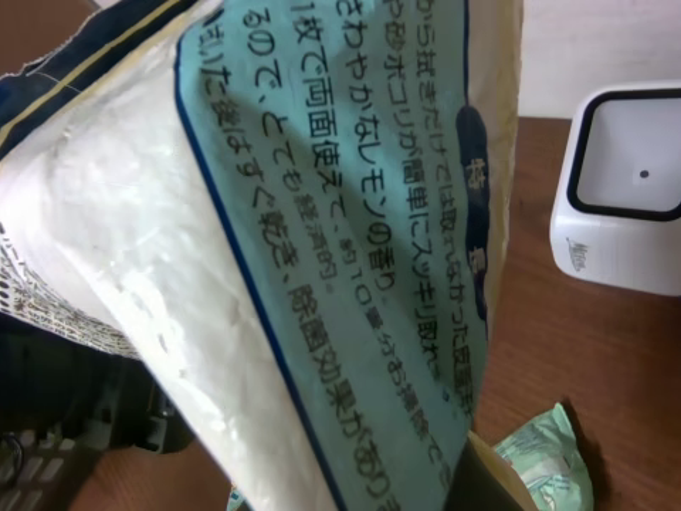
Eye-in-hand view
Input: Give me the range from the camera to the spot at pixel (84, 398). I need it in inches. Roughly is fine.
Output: That's 10 inches.
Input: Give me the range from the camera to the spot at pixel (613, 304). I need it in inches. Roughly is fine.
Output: That's 13 inches.
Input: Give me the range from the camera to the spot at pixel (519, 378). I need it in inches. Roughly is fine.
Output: That's 13 inches.
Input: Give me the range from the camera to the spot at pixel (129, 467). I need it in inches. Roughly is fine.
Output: That's 20 inches.
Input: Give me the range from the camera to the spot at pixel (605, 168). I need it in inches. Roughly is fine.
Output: That's 12 inches.
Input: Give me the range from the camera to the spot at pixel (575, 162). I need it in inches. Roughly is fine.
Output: That's 12 inches.
